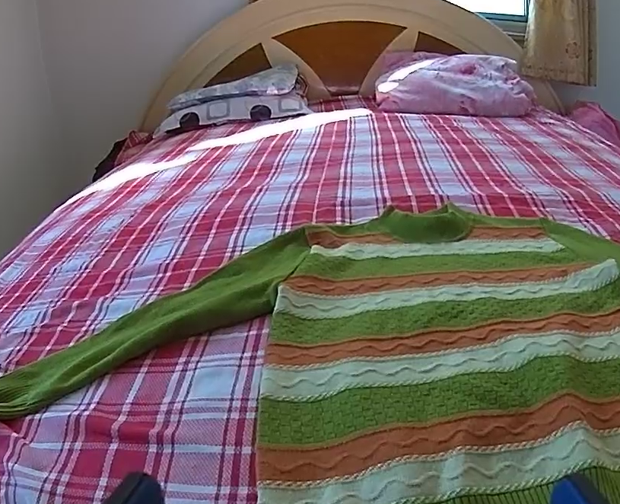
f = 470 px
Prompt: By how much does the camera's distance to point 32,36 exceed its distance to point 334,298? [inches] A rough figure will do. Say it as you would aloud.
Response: Fifty-four inches.

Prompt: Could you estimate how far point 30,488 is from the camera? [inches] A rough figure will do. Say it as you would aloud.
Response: Twelve inches.

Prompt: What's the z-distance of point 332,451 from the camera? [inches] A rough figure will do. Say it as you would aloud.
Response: Thirteen inches.

